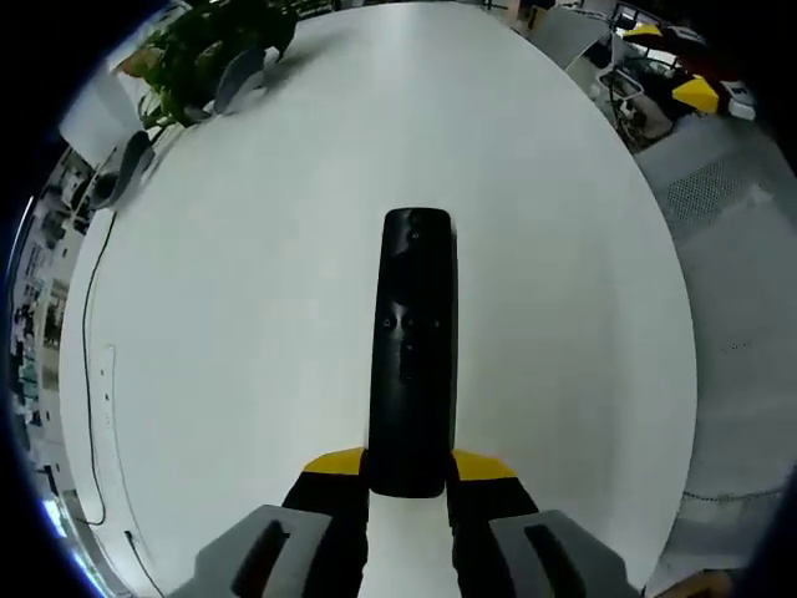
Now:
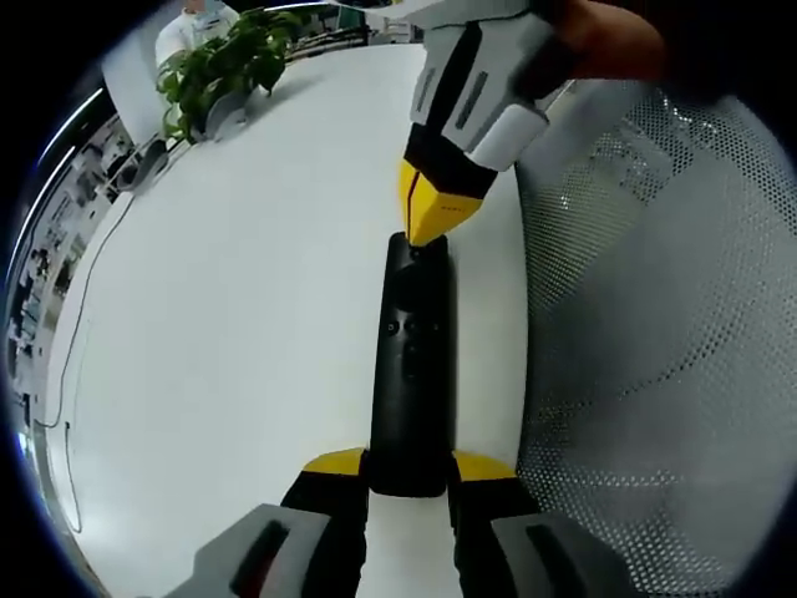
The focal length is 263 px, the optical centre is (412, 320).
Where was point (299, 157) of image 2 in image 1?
[427, 127]
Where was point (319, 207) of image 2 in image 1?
[526, 208]
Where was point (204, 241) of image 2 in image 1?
[333, 254]
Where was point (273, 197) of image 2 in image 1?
[438, 183]
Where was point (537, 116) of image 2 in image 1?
moved
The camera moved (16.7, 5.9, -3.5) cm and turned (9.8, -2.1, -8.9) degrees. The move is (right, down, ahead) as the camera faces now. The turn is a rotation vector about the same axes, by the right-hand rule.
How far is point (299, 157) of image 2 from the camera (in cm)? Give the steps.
In image 1: (427, 127)
Lens distortion: too large to triangulate
Depth by eye: about 23.2 cm
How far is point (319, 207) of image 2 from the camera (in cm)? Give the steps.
In image 1: (526, 208)
Lens distortion: too large to triangulate
Depth by eye: about 19.3 cm
